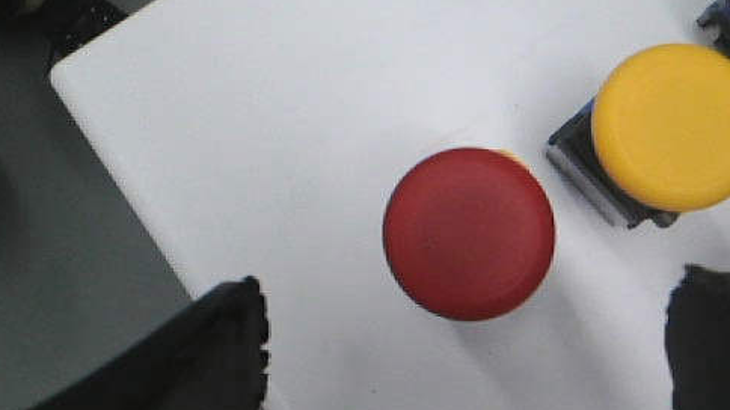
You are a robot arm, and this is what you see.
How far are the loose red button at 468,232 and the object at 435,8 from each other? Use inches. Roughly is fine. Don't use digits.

Four inches

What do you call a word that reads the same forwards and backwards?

A palindrome

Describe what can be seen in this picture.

A round red cap sits near the middle of a pale surface, with a round yellow one on a dark base to its upper right. Dark gripper fingers show at the lower left and right edges, and a dark grey area lies beyond the surface on the left.

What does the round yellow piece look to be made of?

Plastic

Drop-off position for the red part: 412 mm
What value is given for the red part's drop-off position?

412 mm

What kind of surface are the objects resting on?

A flat white surface

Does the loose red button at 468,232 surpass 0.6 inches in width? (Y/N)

Y

